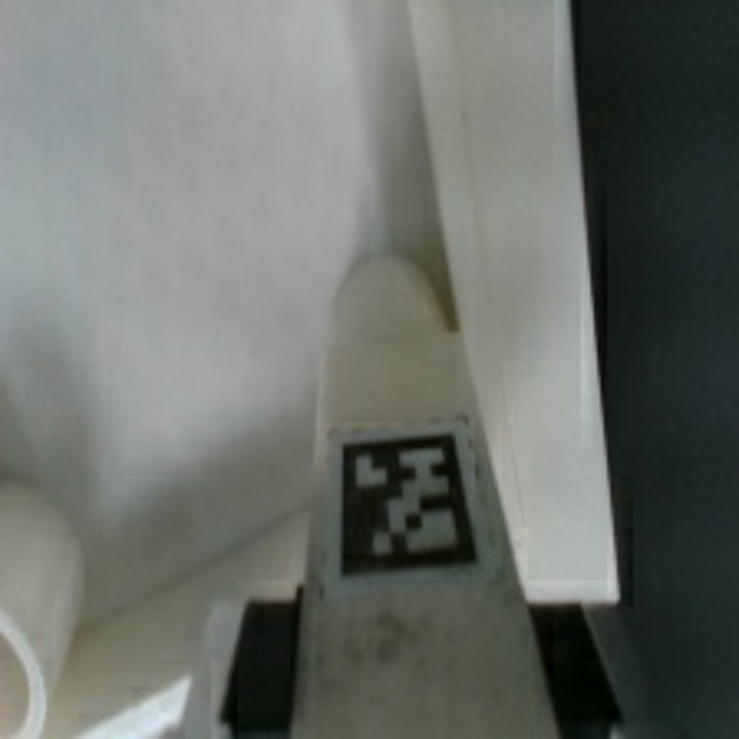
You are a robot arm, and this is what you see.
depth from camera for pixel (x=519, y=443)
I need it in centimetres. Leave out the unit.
11.9
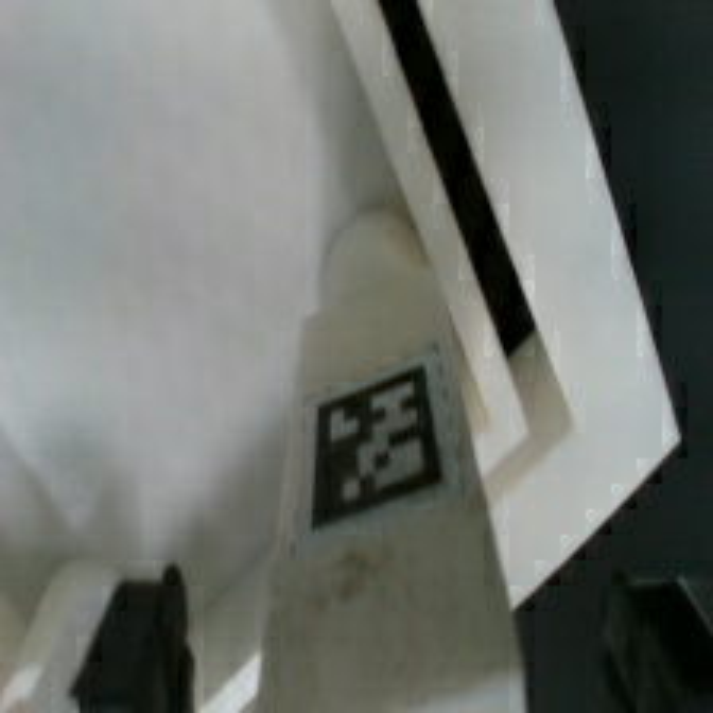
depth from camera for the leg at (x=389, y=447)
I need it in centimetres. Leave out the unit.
8.3
